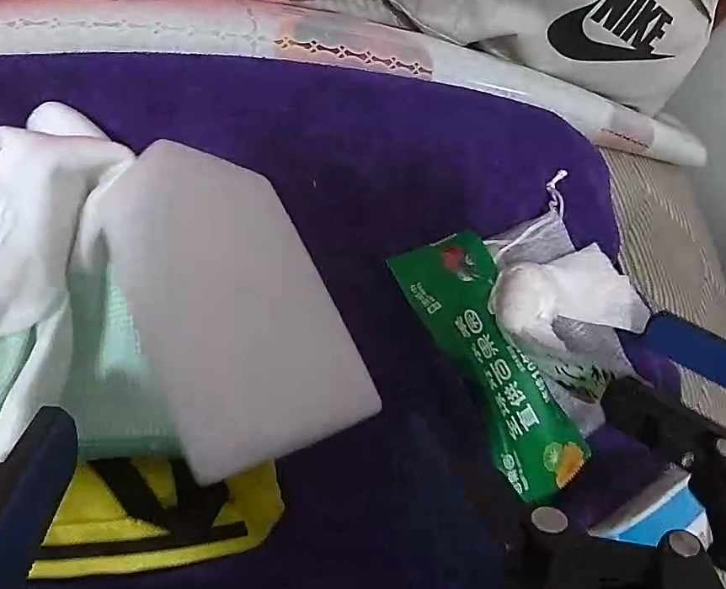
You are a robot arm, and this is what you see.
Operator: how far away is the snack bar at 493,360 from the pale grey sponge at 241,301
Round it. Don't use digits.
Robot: thirteen centimetres
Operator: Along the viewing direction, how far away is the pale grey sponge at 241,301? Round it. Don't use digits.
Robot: twelve centimetres
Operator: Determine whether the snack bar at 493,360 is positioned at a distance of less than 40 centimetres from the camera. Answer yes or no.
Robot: yes
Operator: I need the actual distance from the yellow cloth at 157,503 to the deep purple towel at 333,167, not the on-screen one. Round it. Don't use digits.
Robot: sixteen centimetres
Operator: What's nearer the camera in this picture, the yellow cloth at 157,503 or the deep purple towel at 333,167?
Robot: the yellow cloth
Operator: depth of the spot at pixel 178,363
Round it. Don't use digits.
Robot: eleven centimetres
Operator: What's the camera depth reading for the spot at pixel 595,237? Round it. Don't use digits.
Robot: twenty-six centimetres
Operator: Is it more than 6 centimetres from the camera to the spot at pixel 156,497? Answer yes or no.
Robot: yes
